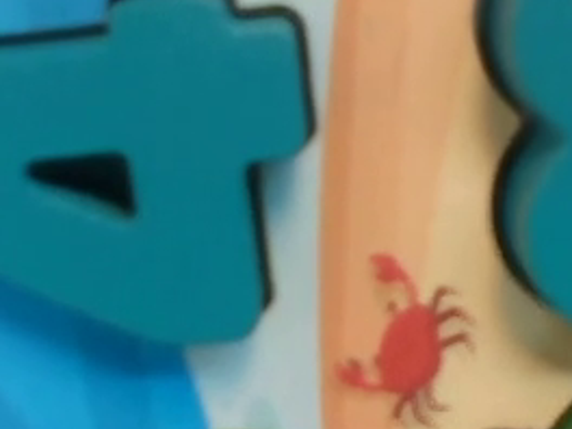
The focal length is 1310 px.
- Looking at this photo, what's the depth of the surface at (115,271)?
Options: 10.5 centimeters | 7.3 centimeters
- 10.5 centimeters
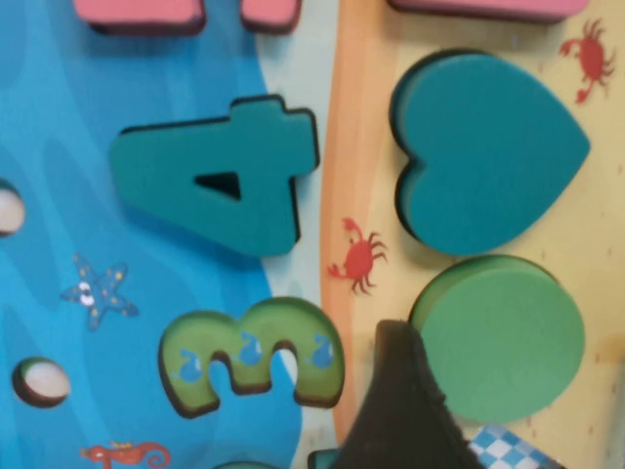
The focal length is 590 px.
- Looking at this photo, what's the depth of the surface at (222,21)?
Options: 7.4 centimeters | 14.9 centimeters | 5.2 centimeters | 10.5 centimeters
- 10.5 centimeters
